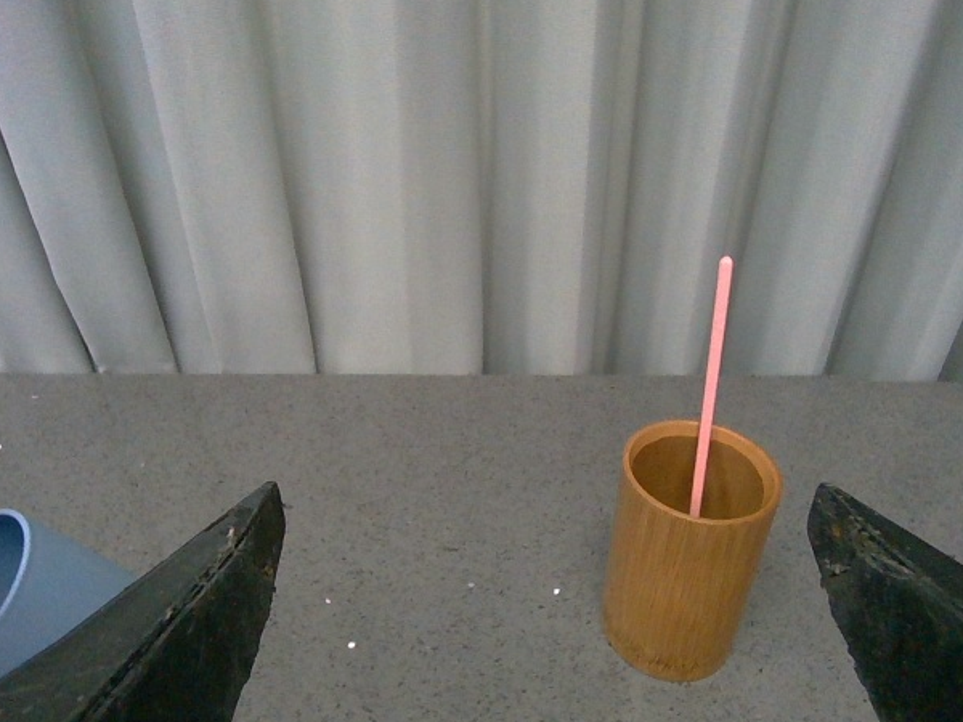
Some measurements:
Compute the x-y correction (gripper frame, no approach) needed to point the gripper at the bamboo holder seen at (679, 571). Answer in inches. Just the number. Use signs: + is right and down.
[3.6, 7.4]
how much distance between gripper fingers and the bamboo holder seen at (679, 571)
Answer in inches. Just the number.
10.1
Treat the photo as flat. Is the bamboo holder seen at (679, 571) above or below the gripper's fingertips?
below
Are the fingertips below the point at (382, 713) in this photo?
no
